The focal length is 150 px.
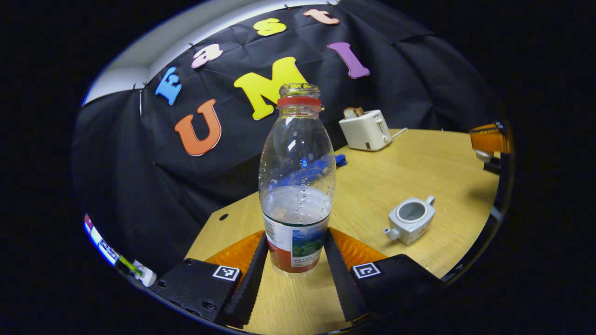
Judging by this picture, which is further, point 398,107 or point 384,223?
point 398,107

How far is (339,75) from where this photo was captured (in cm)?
61.6

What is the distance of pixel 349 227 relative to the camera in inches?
9.78

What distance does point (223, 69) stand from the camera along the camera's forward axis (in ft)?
1.773

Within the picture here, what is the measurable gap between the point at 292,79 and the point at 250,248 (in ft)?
2.477

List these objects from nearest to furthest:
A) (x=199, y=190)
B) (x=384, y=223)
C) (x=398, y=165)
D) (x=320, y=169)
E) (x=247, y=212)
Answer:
(x=320, y=169) < (x=384, y=223) < (x=398, y=165) < (x=247, y=212) < (x=199, y=190)

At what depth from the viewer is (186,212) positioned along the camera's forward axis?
0.660 m

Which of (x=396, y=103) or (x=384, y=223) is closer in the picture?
(x=384, y=223)

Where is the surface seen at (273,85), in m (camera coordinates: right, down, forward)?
(-0.110, -0.462, 0.588)

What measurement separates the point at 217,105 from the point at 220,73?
23.0 cm

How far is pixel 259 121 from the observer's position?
2.114ft

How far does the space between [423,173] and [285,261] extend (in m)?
0.368

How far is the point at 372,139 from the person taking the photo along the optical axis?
0.480 meters

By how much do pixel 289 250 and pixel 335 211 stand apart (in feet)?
0.755

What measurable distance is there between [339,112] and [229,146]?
58.6cm

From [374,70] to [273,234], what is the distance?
93.6cm

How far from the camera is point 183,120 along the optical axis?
23.06 inches

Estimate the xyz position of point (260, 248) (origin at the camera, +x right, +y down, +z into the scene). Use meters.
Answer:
(-0.030, 0.074, 0.107)

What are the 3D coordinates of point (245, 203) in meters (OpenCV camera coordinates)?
(-0.225, 0.158, 0.605)

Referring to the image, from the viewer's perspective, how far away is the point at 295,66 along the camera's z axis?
57.8 centimetres

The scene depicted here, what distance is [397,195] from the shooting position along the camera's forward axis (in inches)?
10.23

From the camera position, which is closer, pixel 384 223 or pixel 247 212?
pixel 384 223

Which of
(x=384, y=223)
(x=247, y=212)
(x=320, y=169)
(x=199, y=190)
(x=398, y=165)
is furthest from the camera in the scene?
(x=199, y=190)
